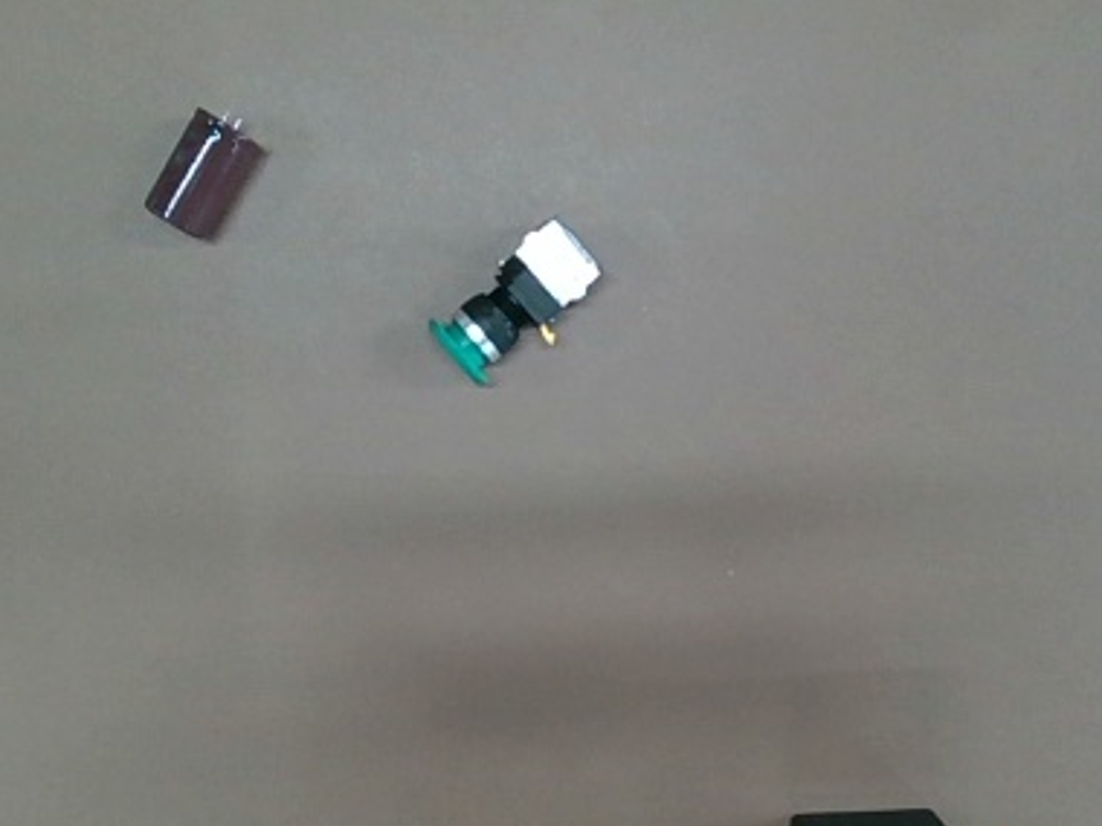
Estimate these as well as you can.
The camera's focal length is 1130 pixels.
Query: Guess the length of the dark purple block at (x=213, y=160).
Result: Approx. 5.3cm.
